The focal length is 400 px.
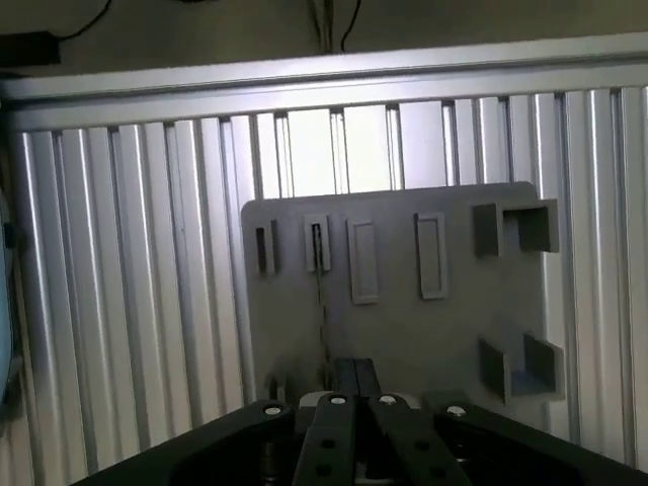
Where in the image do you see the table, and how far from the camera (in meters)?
[153, 305], 0.287 meters

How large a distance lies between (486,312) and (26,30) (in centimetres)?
146.7

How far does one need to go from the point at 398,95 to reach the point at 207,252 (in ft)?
0.579

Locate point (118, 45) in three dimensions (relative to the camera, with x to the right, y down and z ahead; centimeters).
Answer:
(-59.3, -58.9, 114.4)

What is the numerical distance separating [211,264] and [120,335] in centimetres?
8.4

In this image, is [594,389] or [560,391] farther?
[594,389]

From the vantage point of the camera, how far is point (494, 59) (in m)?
0.278

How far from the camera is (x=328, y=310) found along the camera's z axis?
0.279m

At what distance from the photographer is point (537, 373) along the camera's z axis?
0.871 feet

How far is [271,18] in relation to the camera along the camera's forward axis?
1135 millimetres

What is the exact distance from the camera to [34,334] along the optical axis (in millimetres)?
288

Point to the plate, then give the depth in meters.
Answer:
(405, 334), 0.280 meters

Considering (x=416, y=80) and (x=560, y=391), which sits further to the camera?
(x=416, y=80)

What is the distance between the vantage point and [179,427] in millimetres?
290

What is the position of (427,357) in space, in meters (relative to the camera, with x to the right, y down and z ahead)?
(0.074, 0.078, 0.281)

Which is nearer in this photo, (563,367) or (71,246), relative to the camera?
(563,367)

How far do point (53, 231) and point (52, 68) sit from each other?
115.8 cm

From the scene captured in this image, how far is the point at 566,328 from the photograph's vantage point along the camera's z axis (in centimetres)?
29.0

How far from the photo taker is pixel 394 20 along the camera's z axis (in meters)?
1.093

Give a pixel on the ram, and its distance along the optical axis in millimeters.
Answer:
[324, 305], 279 millimeters
